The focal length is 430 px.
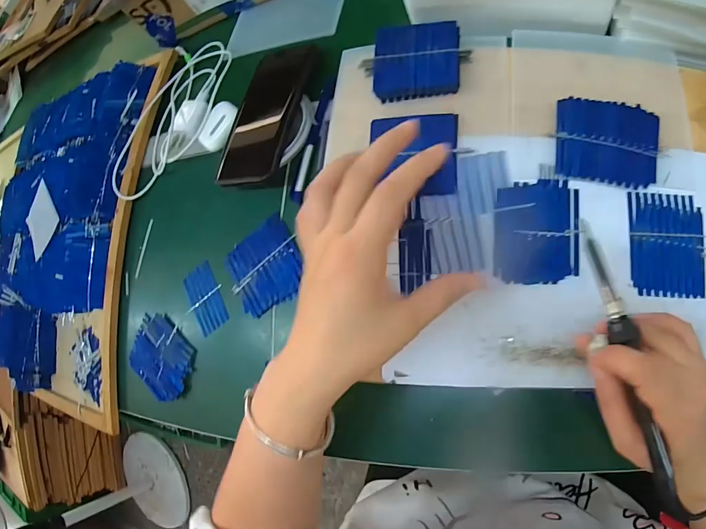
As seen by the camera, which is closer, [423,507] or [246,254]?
[423,507]

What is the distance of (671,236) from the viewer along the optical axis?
25.8cm

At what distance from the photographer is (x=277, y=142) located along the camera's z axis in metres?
0.39

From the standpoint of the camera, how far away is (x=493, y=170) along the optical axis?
1.023 feet

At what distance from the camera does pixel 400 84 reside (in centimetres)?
33.6

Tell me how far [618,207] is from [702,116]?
0.14 meters

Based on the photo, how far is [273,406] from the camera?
251 mm

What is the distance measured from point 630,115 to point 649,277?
5.41 inches

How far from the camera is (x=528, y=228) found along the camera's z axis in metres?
0.30

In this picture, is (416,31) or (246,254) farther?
(246,254)

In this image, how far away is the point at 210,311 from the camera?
0.43 meters

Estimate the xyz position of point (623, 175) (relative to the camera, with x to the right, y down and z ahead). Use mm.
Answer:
(200, -74, 272)

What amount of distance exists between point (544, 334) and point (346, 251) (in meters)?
0.16

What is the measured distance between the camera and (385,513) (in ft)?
1.07

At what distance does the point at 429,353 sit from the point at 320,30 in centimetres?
37.1

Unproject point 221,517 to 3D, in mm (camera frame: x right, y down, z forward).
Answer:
(-117, 184, 278)

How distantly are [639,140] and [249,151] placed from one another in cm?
41.1

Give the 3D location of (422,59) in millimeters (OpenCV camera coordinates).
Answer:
(48, -174, 329)

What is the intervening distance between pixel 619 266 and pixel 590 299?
0.04 meters

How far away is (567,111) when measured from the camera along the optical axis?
0.29m
